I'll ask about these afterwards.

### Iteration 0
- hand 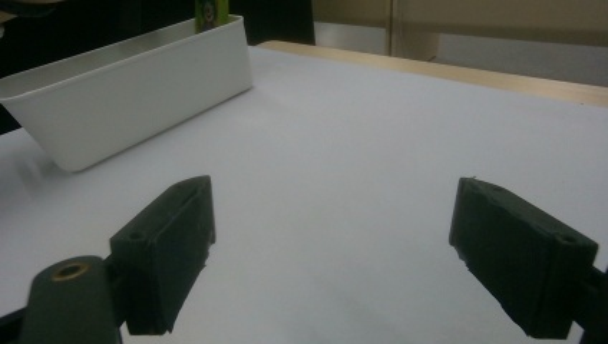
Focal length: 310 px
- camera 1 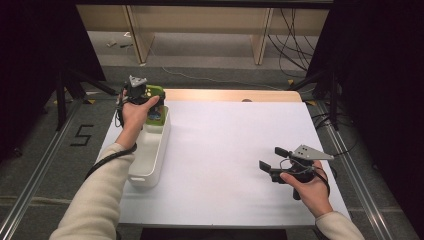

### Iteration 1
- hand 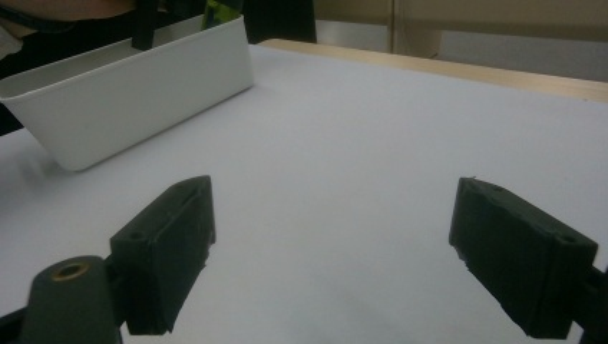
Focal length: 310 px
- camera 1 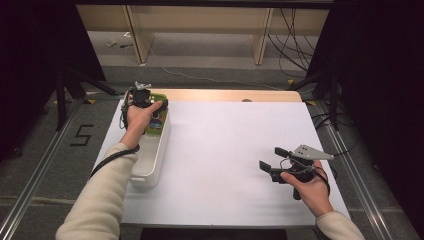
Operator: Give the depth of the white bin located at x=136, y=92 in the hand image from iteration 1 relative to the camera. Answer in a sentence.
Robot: In camera coordinates, the white bin located at x=136, y=92 in the hand image from iteration 1 has a depth of 13.7 inches.
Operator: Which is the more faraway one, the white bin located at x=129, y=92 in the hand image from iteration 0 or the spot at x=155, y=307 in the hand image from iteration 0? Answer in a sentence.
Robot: Between the spot at x=155, y=307 in the hand image from iteration 0 and the white bin located at x=129, y=92 in the hand image from iteration 0, the one that lies farther from the camera is the white bin located at x=129, y=92 in the hand image from iteration 0.
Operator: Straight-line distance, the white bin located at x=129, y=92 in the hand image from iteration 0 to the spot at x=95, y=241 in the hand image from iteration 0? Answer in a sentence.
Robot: The distance separating the white bin located at x=129, y=92 in the hand image from iteration 0 and the spot at x=95, y=241 in the hand image from iteration 0 is roughly 6.7 inches.
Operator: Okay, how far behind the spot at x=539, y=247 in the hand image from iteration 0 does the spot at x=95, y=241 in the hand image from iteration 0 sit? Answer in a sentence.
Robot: The depth of the spot at x=95, y=241 in the hand image from iteration 0 exceeds that of the spot at x=539, y=247 in the hand image from iteration 0 by 7.5 inches.
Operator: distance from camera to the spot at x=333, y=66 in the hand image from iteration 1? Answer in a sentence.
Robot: The distance between the lens and the spot at x=333, y=66 in the hand image from iteration 1 is 18.7 inches.
